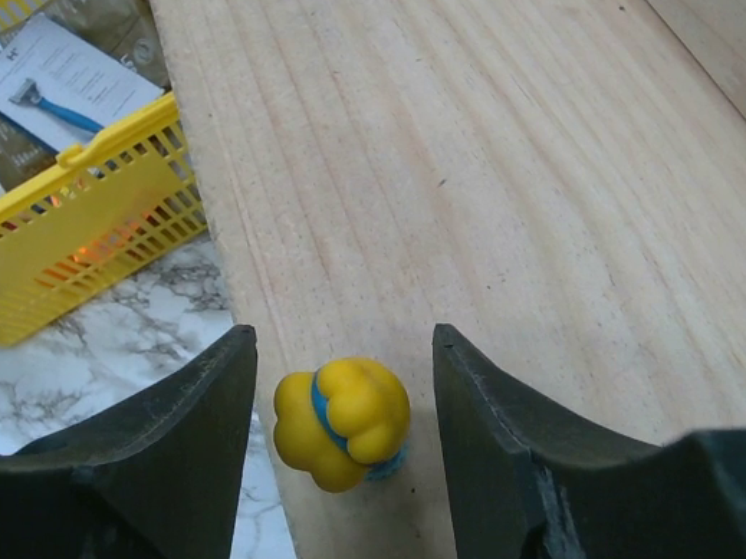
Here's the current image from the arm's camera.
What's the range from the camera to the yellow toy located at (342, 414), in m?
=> 0.119 m
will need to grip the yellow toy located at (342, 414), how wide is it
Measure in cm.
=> 3.2 cm
